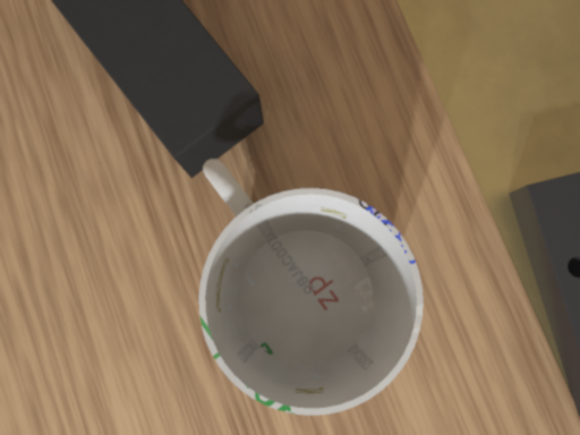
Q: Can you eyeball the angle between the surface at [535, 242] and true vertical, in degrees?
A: 0
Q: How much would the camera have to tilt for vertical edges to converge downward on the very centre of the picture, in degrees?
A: 8
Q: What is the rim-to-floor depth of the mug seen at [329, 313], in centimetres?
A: 7.8
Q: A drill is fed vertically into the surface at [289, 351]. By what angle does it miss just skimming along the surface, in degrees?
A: 90
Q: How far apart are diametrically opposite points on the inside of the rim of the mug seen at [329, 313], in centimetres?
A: 8.8
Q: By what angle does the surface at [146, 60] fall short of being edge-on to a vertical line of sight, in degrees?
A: 90
